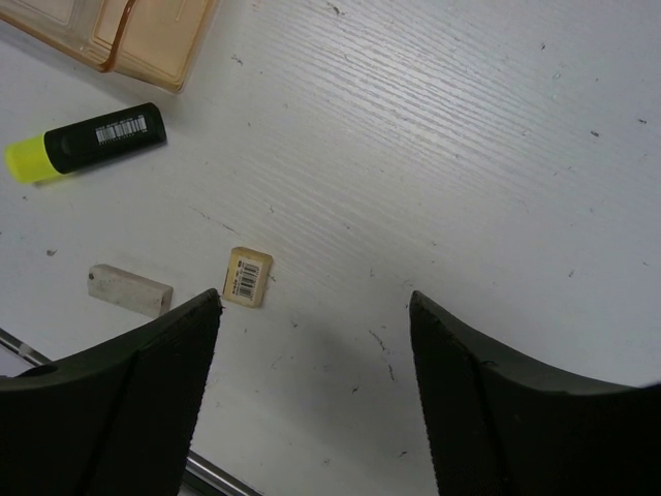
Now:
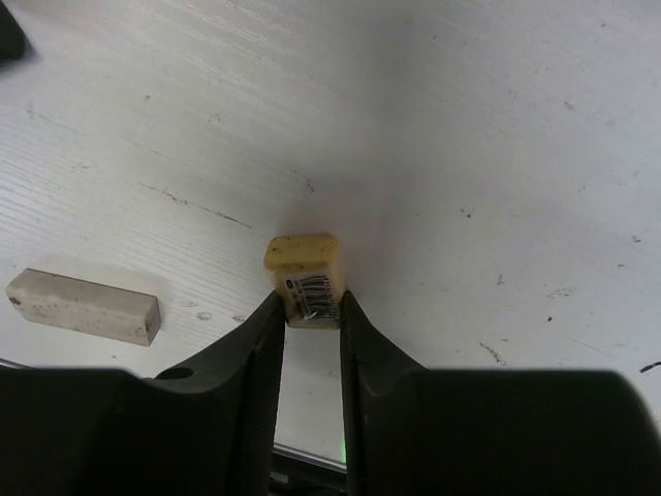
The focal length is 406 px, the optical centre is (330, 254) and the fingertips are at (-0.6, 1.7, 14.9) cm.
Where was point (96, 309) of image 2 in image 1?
[136, 283]
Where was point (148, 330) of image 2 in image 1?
[162, 304]
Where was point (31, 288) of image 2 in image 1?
[104, 268]
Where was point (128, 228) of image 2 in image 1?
[173, 234]
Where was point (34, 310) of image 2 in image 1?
[99, 284]
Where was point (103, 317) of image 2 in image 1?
[139, 290]
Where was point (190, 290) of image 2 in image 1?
[194, 280]
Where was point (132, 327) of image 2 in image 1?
[153, 299]
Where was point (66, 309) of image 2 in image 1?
[118, 283]
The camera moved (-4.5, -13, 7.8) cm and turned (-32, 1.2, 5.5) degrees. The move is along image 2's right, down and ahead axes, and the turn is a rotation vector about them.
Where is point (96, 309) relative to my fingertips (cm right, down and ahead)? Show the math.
In image 1: (136, 283)
Lens distortion: small
With the camera's turn undone = (136, 283) rotated by (32, -1.2, -5.5) degrees = (95, 61)
Parallax in y = 61 - 309 = -248 px
Pixels from centre = 61 - 254 = -193 px
Depth = (focal length * move down - pixels from centre * move ahead) / parallax = (406 * (-13) - (-193) * 7.8) / (-248) = (-5278 - (-1505.4)) / (-248) = -3772.6 / (-248) = 15.2 cm
Right of the camera = (x - centre x) * depth / focal length = (96 - 330) * 15.2 / 406 = -8.8 cm
Down from the camera = (y - centre y) * depth / focal length = (309 - 254) * 15.2 / 406 = 2.1 cm
Offset = (right, down, depth) - fingertips = (-8.8, 2.1, 15.2) - (-0.6, 1.7, 14.9) = (-8.2, 0.4, 0.3) cm
Would closing now pinch that exact spot? no
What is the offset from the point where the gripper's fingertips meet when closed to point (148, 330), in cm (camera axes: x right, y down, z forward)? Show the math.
In image 1: (162, 304)
Lens distortion: small
With the camera's turn undone = (162, 304) rotated by (32, -1.2, -5.5) degrees = (132, 84)
Parallax in y = 84 - 330 = -246 px
Pixels from centre = 84 - 254 = -170 px
Depth = (focal length * move down - pixels from centre * move ahead) / parallax = (406 * (-13) - (-170) * 7.8) / (-246) = (-5278 - (-1326)) / (-246) = -3952 / (-246) = 16.1 cm
Right of the camera = (x - centre x) * depth / focal length = (148 - 330) * 16.1 / 406 = -7.2 cm
Down from the camera = (y - centre y) * depth / focal length = (330 - 254) * 16.1 / 406 = 3.0 cm
Offset = (right, down, depth) - fingertips = (-7.2, 3.0, 16.1) - (-0.6, 1.7, 14.9) = (-6.6, 1.3, 1.2) cm
Would closing now pinch that exact spot? no
